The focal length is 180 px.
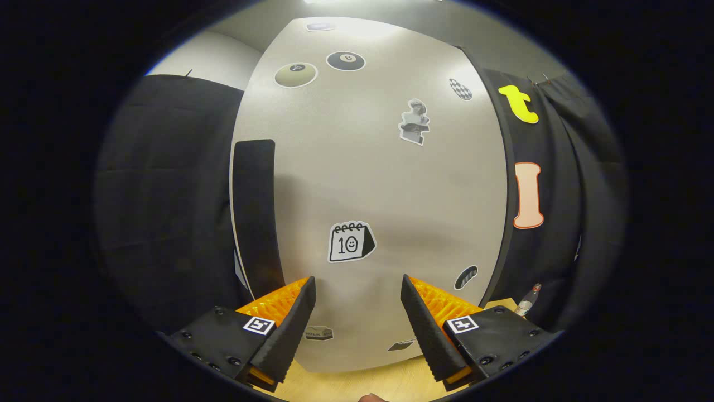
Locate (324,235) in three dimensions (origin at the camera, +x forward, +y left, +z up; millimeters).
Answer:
(150, 31, -26)

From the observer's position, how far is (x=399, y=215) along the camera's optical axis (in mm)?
169

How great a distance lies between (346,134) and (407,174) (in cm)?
7.1

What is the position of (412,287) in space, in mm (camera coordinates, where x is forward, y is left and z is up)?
(123, -38, -69)

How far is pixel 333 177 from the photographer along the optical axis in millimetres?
148

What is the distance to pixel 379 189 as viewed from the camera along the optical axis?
16.0cm

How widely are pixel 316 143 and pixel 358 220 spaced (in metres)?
0.083

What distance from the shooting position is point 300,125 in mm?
135

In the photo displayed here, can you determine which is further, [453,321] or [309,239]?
[309,239]

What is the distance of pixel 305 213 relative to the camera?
14.4 centimetres

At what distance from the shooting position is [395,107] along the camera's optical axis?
0.520 feet

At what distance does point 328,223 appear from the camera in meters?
0.150

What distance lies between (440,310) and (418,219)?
0.105 m

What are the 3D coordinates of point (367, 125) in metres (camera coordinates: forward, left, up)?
(0.152, -0.005, 0.087)

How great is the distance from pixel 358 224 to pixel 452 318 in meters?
0.113

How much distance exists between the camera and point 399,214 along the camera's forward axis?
0.552 feet

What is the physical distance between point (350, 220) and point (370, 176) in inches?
1.86

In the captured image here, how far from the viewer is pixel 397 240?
171 mm

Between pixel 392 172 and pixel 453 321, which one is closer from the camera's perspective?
pixel 453 321

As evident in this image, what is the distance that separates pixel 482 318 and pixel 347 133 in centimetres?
18.1
